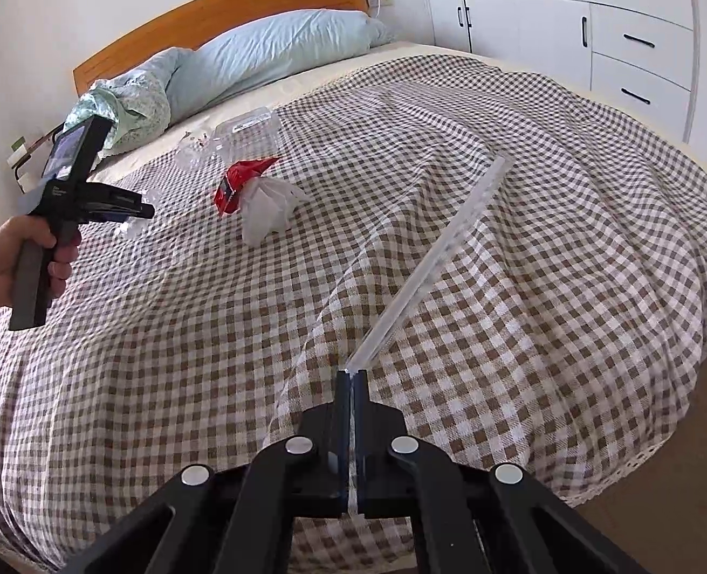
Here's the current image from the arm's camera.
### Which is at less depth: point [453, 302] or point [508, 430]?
point [508, 430]

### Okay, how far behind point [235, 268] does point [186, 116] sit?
29.4 inches

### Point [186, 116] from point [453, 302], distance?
49.8 inches

